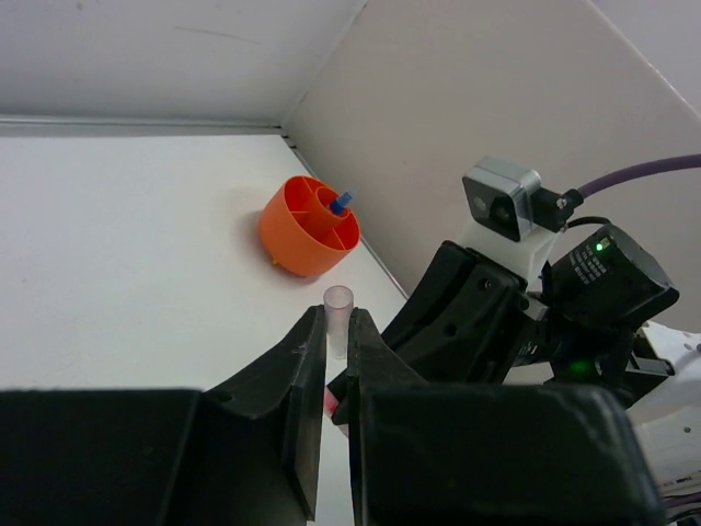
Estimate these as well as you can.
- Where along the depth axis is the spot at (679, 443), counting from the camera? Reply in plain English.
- Relative to the camera, the spot at (679, 443) sits at a depth of 45.1 cm.
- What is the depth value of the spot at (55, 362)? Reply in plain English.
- Relative to the camera, the spot at (55, 362) sits at a depth of 39.4 cm.
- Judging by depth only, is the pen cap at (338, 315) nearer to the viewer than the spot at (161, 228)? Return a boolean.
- true
